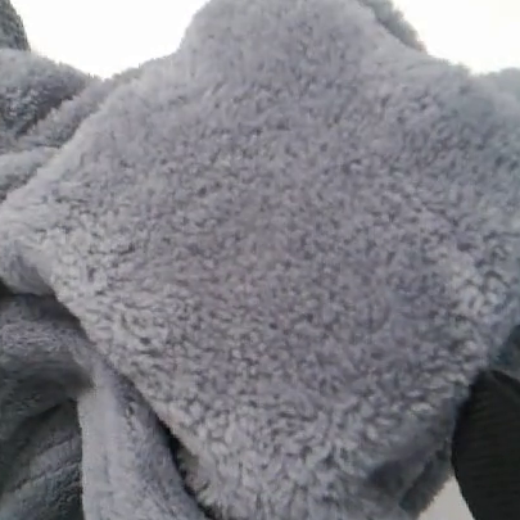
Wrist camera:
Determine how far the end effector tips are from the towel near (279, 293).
3.2 cm
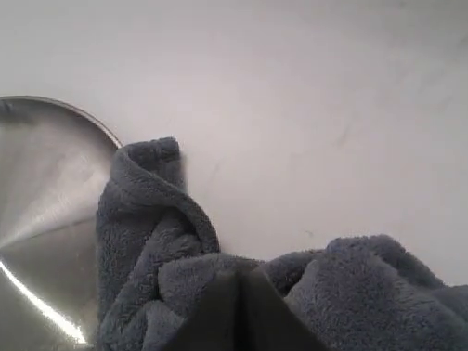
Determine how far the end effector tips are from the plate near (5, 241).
30.4 cm
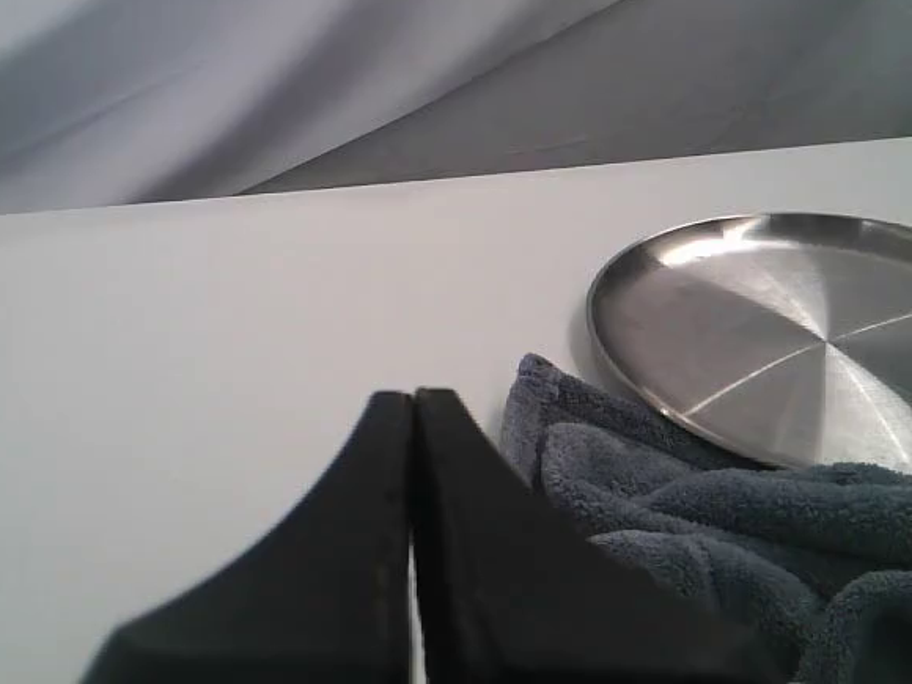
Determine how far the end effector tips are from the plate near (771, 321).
38.9 cm
